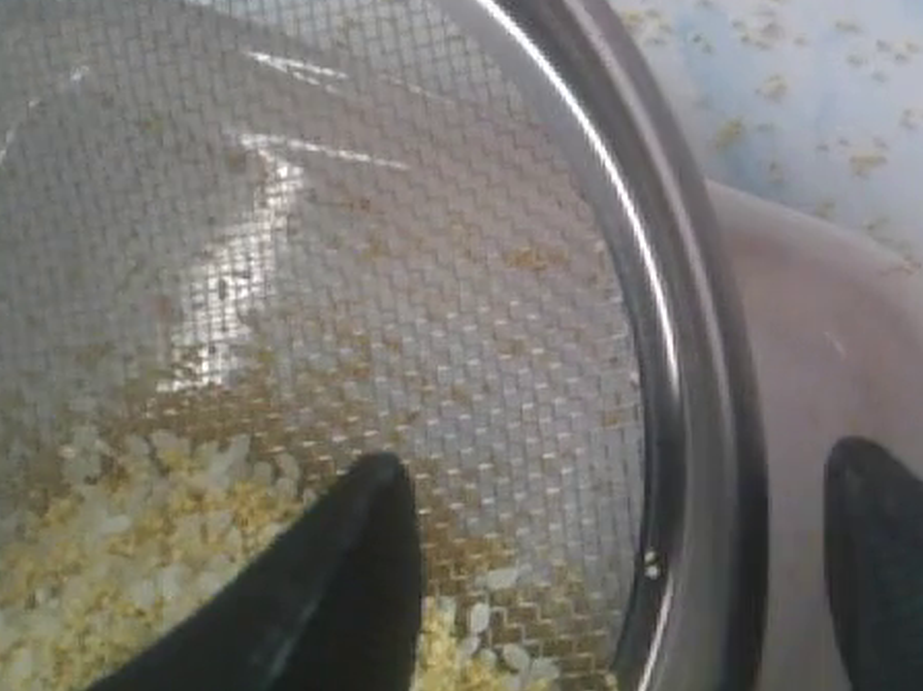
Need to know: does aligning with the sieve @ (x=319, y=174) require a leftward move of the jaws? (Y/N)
Y
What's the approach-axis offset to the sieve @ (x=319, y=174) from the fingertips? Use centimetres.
Looks like 5.9 cm.
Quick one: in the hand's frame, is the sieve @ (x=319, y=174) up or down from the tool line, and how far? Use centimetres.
Move 2.9 cm up.
